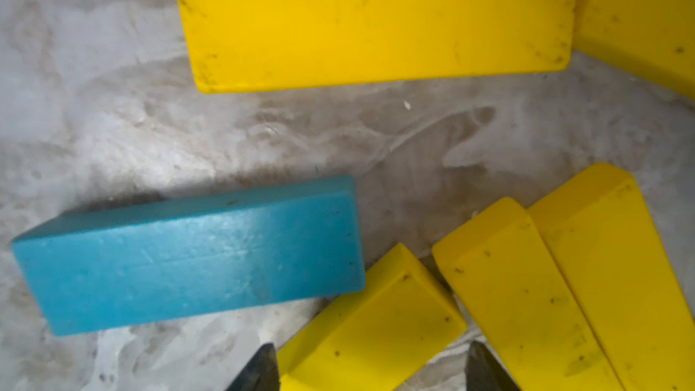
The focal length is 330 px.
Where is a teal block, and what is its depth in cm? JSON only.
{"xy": [167, 260], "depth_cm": 8.8}
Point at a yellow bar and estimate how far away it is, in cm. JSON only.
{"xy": [498, 268], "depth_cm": 9.7}
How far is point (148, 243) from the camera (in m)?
0.086
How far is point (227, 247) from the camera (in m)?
0.088
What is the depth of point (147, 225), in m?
0.085
